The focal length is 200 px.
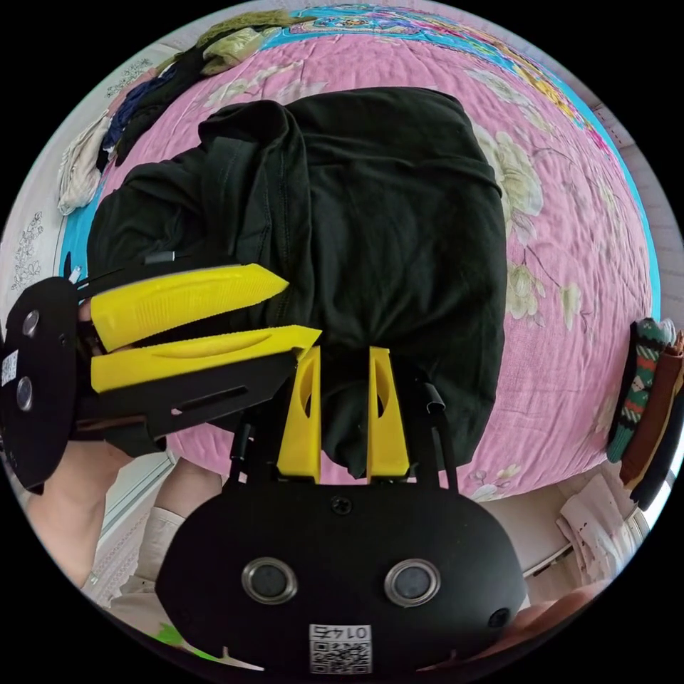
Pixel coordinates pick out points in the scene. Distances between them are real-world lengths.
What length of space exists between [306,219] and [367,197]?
0.205 feet

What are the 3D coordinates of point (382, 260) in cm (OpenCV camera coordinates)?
(3.4, -7.6, 16.0)

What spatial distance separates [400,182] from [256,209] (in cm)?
13.7

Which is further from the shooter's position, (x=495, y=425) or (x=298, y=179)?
(x=495, y=425)

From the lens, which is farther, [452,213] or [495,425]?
[495,425]

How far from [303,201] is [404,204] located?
3.65 inches

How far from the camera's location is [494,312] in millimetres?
148

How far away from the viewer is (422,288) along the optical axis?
160mm

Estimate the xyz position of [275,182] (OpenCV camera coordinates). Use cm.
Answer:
(-6.2, -15.1, 13.8)

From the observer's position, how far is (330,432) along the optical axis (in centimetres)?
18.5

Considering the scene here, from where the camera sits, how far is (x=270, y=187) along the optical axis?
0.140 meters

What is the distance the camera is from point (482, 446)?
210 mm

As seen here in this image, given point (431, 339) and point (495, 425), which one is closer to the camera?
point (431, 339)

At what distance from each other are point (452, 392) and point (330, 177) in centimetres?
23.9

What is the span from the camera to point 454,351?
16.4cm

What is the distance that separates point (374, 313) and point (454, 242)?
0.324 feet

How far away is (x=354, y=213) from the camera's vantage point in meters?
0.159

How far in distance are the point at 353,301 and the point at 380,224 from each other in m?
0.077

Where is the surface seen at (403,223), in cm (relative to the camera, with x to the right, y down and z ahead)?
(5.4, -11.3, 15.6)

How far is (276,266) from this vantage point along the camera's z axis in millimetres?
162

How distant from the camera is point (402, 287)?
0.532ft
